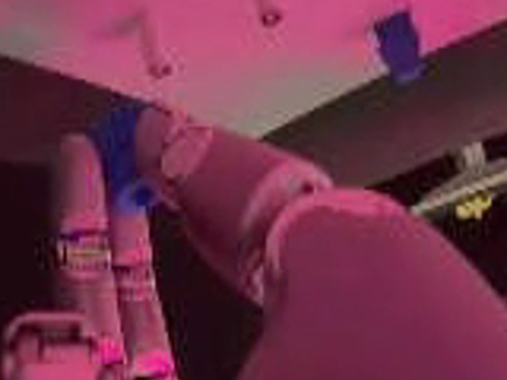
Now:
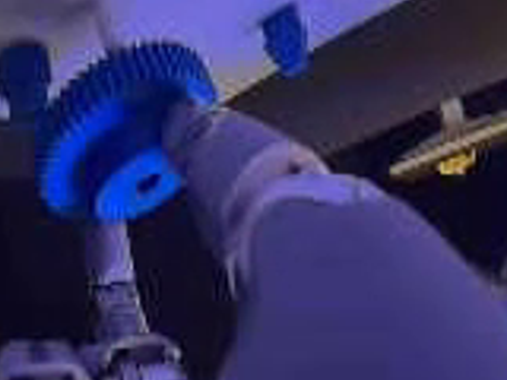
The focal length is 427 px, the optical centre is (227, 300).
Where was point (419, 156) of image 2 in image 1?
[442, 196]
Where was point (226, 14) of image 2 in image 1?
[352, 8]
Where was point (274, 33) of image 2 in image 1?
[389, 36]
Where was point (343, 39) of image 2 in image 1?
[433, 57]
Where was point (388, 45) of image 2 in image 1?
[465, 70]
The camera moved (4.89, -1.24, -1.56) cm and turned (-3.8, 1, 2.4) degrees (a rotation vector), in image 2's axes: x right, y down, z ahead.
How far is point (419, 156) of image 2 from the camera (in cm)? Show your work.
Same point in image 1: (442, 196)
Lens distortion: too large to triangulate
Depth by eye ≈ 146.8 cm
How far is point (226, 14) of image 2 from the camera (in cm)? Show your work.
Same point in image 1: (352, 8)
Lens distortion: too large to triangulate
Depth by eye ≈ 18.0 cm
